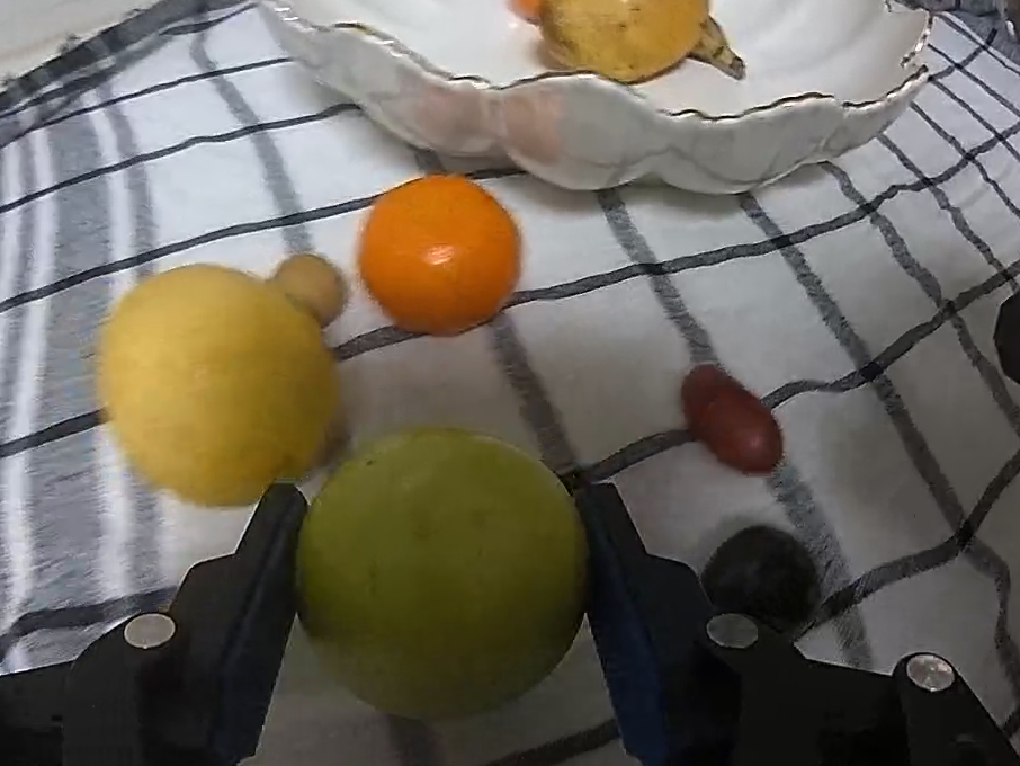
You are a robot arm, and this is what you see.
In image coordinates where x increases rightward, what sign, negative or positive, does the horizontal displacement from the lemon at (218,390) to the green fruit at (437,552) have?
positive

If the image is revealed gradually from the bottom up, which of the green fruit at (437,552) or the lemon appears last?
the lemon

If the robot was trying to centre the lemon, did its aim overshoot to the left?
no

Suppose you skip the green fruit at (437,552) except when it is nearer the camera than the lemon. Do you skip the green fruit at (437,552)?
no

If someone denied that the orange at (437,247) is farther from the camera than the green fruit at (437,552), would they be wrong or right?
wrong

